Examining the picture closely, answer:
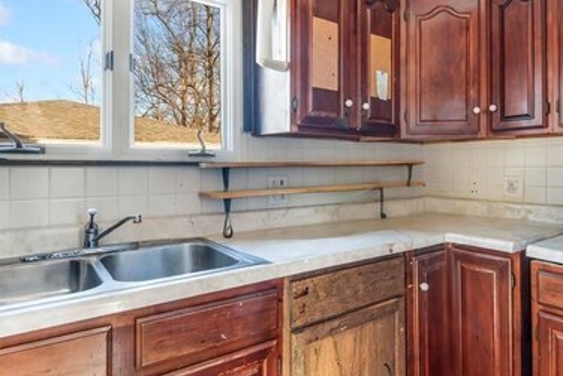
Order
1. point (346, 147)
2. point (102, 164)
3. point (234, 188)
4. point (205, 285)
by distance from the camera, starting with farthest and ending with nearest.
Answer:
point (346, 147) → point (234, 188) → point (102, 164) → point (205, 285)

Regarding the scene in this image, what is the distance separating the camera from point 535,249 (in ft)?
4.89

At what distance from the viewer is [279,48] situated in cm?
173

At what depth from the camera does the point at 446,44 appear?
78.7 inches

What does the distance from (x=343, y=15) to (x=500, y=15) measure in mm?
833

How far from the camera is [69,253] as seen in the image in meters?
1.47

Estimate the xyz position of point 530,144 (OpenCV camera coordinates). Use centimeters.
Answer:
(142, -25, 206)

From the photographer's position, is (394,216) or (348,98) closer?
(348,98)

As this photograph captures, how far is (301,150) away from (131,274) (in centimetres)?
105

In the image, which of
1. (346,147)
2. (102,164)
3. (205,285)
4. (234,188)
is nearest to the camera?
(205,285)

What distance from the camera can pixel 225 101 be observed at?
1.92 metres

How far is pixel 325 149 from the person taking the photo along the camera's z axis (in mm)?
2221

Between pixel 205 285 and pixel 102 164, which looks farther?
pixel 102 164

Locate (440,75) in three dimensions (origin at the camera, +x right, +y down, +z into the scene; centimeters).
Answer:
(88, -62, 202)

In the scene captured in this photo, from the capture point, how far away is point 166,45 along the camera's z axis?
180 centimetres

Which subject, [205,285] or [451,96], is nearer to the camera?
[205,285]

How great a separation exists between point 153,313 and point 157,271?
20.4 inches

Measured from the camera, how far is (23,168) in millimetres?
1469

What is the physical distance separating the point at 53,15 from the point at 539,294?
7.31ft

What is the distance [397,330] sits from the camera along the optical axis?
5.45 feet

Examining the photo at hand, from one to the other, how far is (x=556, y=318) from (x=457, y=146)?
1.30 metres

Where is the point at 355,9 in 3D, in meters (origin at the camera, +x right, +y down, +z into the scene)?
(0.38, -0.89, 1.85)

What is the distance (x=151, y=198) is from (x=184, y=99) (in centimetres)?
49
